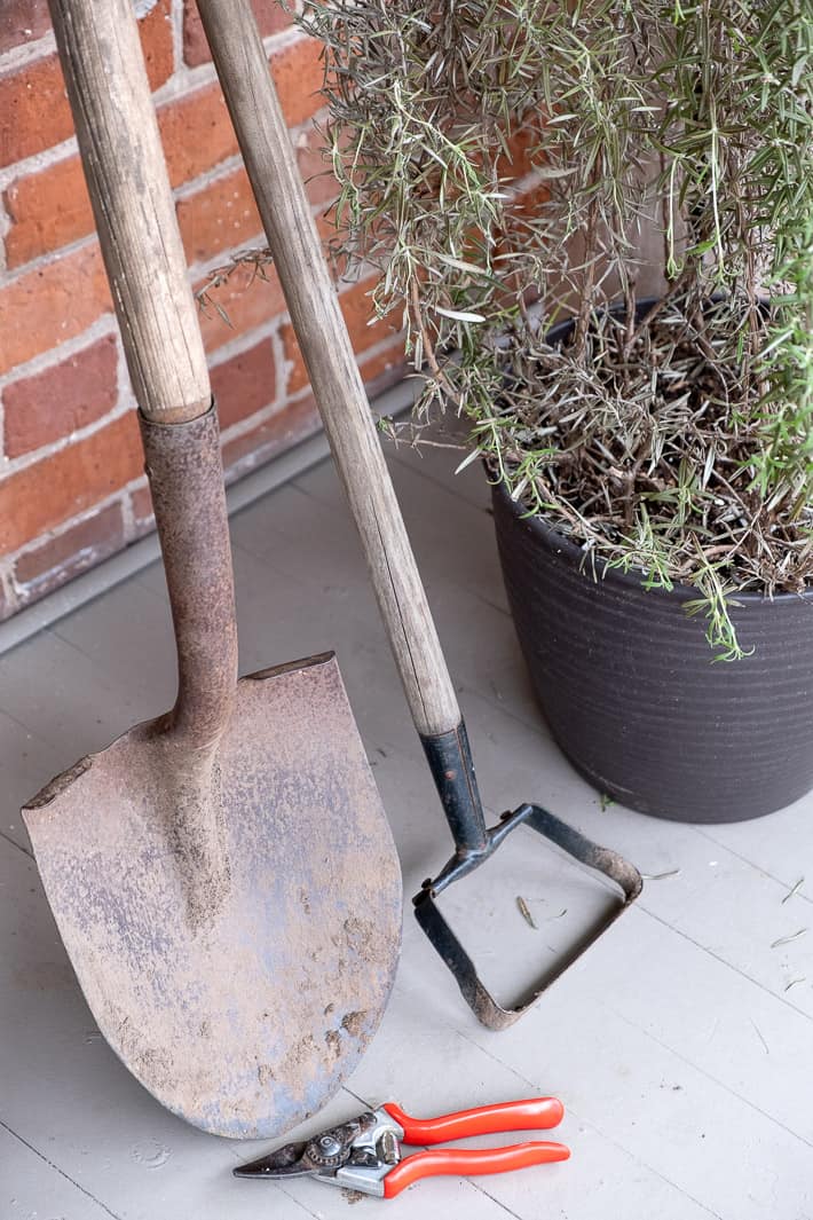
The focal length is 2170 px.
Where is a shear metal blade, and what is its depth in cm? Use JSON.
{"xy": [277, 1164], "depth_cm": 126.5}
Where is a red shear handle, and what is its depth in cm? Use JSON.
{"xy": [470, 1163], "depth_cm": 126.5}
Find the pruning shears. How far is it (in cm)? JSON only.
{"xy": [391, 1128], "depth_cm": 127.2}
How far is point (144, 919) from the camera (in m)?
1.277
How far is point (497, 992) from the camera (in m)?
1.377
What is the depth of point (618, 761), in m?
1.442
